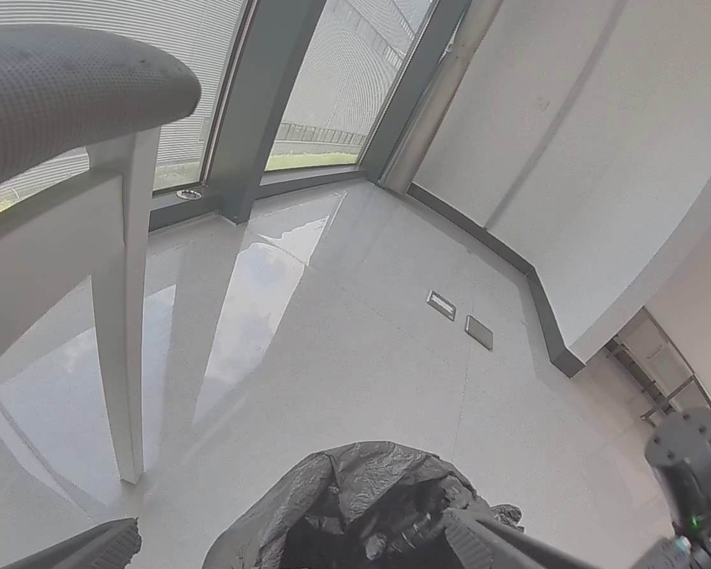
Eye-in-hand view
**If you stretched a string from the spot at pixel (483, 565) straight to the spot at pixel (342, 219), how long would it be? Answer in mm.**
roughly 1387mm

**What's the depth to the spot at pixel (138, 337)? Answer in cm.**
roughly 20.4cm

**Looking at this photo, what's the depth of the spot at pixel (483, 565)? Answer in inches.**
roughly 2.6in

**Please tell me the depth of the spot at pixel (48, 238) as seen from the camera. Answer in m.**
roughly 0.087m

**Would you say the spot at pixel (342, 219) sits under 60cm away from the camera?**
no

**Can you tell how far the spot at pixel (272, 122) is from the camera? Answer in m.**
roughly 0.849m

